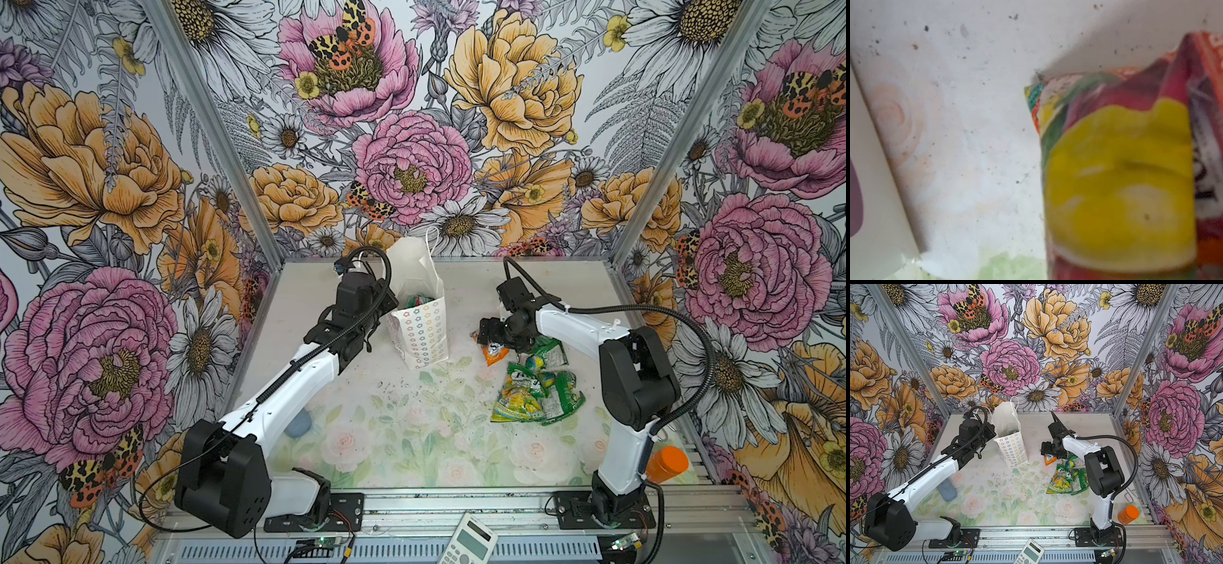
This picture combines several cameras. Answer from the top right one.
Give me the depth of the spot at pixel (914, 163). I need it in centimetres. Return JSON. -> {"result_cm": 19}
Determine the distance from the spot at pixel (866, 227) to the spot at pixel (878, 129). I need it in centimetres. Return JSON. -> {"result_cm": 5}
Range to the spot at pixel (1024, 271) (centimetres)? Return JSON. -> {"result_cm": 17}
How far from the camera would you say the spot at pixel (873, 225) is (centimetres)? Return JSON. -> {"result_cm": 18}
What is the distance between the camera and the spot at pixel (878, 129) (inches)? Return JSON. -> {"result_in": 8}
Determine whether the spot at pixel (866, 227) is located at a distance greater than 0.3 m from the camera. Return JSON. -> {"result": false}
